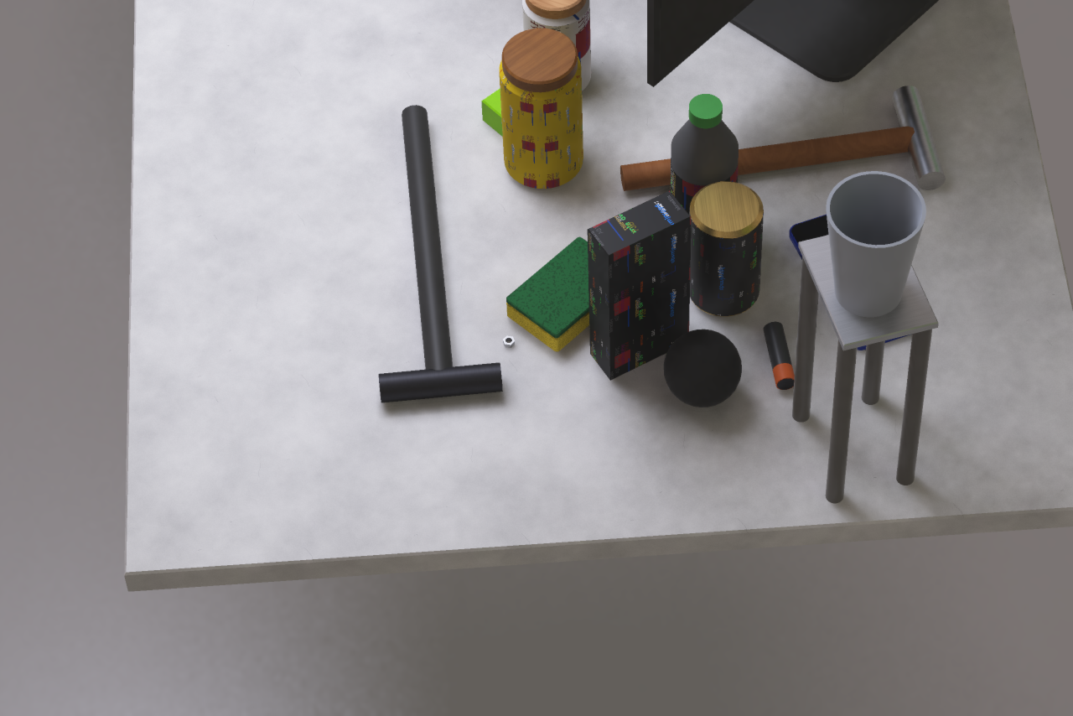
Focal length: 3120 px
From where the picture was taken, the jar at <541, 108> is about 9.4 feet away.
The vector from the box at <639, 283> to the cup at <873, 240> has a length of 0.8 feet.
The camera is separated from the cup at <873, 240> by 8.4 feet.
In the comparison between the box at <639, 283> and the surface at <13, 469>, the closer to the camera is the box at <639, 283>.
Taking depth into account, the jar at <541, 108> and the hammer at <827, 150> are 0.9 feet apart.
